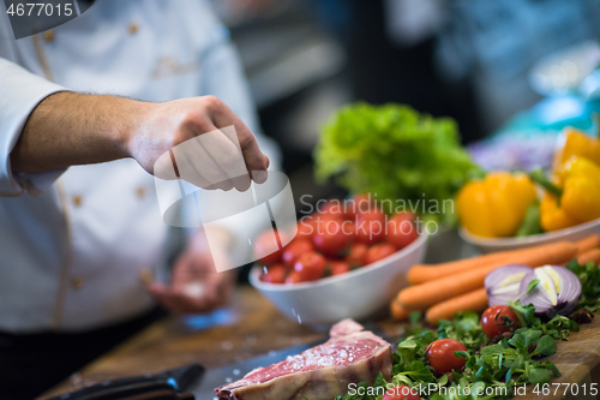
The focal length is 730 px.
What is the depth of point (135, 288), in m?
0.90
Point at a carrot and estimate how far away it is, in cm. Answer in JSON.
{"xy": [479, 275], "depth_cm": 72.3}
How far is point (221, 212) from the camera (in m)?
0.57
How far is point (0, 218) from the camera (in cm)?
77.7
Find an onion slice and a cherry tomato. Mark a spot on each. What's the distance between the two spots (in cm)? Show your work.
Onion slice: at (552, 291), depth ≈ 63.3 cm
Cherry tomato: at (498, 321), depth ≈ 63.6 cm
Gap across the image ≈ 5.3 cm
Depth gap = 63.6 − 63.3 = 0.3 cm
Total distance = √(gap across the image² + depth gap²) = √(5.3² + 0.3²) = 5.3 cm
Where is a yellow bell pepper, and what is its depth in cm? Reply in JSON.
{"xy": [496, 203], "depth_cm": 80.7}
